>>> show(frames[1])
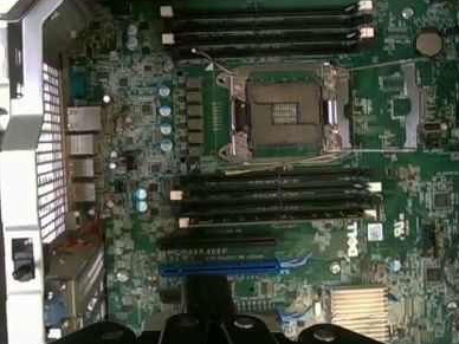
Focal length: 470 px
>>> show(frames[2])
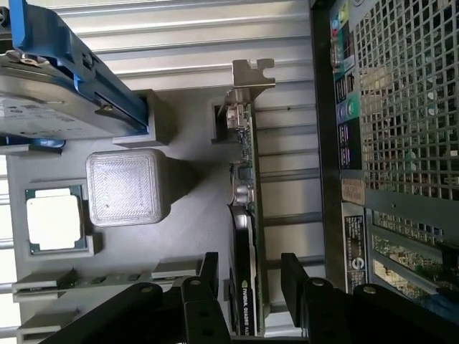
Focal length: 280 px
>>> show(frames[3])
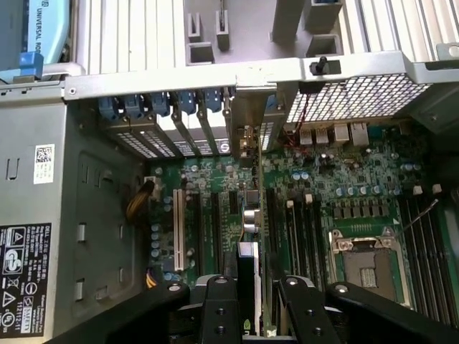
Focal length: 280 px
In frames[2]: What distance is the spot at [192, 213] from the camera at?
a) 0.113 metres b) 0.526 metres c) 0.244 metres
c) 0.244 metres
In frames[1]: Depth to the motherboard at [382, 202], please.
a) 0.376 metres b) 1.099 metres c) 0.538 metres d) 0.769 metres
a) 0.376 metres
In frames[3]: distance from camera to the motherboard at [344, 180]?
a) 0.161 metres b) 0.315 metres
b) 0.315 metres
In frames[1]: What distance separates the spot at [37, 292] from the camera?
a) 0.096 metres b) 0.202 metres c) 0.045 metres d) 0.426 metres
b) 0.202 metres
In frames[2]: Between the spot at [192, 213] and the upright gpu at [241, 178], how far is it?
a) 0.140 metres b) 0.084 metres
b) 0.084 metres
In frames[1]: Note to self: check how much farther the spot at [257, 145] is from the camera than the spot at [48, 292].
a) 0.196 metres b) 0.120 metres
b) 0.120 metres
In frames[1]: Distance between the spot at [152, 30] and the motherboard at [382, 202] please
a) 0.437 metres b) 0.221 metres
b) 0.221 metres
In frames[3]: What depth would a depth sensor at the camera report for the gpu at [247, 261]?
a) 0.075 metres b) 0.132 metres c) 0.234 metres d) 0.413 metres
b) 0.132 metres
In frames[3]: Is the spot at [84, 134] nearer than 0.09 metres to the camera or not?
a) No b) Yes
a) No
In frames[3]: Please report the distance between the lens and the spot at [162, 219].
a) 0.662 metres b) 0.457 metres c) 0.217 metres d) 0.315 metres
d) 0.315 metres
